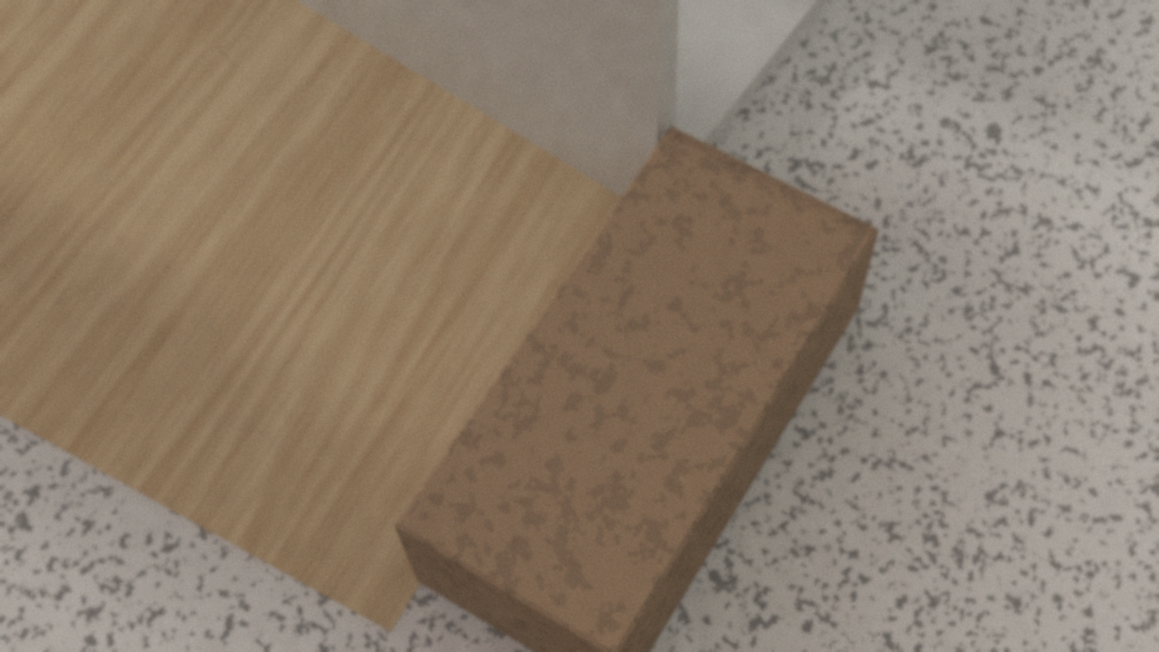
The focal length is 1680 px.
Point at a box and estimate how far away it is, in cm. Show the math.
Pixel: (639, 405)
Opposite edges: (497, 630), (772, 176)
Span in the image = √((772 - 497)² + (630 - 176)²) = 531 px
Physical span ≈ 10.6 cm
Depth = focal length · physical span / span in the image = 1680 · 10.6 / 531 = 33.5 cm
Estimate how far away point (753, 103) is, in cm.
39.1
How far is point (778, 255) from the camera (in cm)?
33.1
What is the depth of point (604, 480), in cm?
31.2
